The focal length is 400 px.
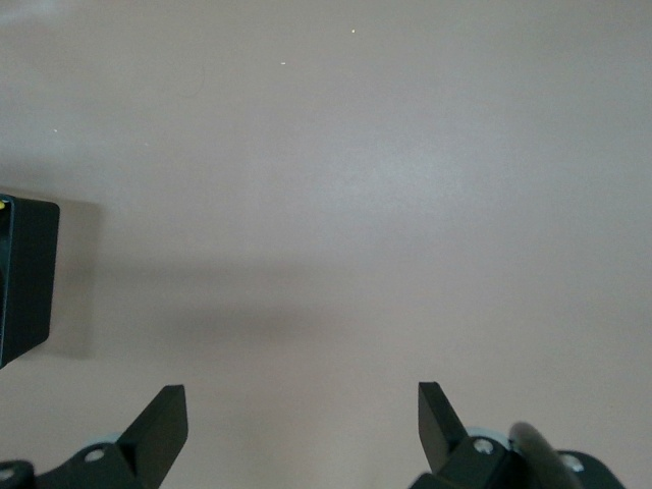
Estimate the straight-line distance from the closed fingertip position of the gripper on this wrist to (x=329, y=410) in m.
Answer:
0.507

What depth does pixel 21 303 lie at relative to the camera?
21.65 inches

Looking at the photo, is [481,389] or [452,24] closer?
[452,24]

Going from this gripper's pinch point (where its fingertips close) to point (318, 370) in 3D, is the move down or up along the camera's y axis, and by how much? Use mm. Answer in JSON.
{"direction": "down", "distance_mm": 137}

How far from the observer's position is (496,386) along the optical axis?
620 mm

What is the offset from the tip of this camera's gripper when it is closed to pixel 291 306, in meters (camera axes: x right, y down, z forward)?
(-0.046, 0.034, 0.451)

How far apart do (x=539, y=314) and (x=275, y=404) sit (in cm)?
43.9

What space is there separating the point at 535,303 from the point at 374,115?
14.96 inches

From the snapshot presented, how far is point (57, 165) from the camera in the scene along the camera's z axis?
603 mm

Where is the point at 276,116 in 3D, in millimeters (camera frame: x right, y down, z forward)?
(-78, -194, 591)

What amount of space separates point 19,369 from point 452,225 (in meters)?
0.726

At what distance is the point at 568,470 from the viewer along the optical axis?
9.3 cm

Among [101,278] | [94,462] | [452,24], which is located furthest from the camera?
[101,278]

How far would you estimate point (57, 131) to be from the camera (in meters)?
0.598

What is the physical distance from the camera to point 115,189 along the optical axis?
1.984ft

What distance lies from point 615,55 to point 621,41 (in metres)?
0.021

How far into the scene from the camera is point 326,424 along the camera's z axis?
631 millimetres

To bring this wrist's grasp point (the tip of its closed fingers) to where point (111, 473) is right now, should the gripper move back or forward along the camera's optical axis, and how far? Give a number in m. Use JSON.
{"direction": "back", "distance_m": 0.068}

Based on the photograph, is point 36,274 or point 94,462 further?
point 36,274

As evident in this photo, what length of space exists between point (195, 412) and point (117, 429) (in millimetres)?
132

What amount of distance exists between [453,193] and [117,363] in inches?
23.37

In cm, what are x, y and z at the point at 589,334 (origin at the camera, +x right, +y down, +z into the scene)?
(40.8, 13.9, 61.1)

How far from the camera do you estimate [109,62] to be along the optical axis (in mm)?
589

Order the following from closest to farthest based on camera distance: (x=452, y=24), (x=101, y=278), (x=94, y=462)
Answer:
(x=94, y=462) < (x=452, y=24) < (x=101, y=278)

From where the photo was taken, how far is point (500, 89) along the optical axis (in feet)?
1.908

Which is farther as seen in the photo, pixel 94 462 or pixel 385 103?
pixel 385 103

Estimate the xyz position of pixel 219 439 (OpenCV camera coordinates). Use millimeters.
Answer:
(-177, 314, 636)
